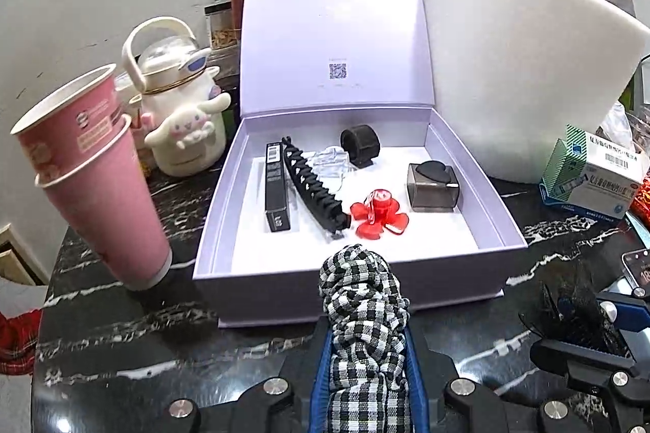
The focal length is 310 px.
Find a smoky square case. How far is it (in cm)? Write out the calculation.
Position in the image: (434, 186)
Endpoints: (433, 160), (433, 212)
Size in pixels = 212 - 160 = 52 px
True size: about 5.0 cm
Depth = focal length * true size / size in pixels = 310 * 5.0 / 52 = 29.8 cm
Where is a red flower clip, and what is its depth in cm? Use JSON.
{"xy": [380, 217], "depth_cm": 27.4}
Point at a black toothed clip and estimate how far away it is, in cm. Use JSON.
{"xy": [316, 191], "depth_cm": 26.7}
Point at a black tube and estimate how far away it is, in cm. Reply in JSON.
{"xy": [276, 191], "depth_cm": 26.9}
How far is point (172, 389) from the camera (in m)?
0.173
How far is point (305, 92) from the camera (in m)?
0.315
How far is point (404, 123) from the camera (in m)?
0.349
